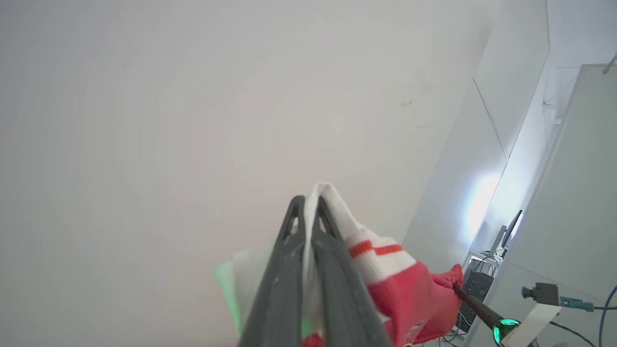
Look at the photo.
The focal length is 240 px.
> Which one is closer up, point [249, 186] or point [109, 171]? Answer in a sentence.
Pretty sure it's point [109, 171].
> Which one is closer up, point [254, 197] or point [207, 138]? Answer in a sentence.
Pretty sure it's point [207, 138].
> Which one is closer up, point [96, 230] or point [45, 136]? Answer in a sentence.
Pretty sure it's point [45, 136].
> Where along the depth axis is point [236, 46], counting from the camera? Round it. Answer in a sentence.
The depth is 11 inches.
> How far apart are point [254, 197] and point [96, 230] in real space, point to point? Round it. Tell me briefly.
approx 7 inches
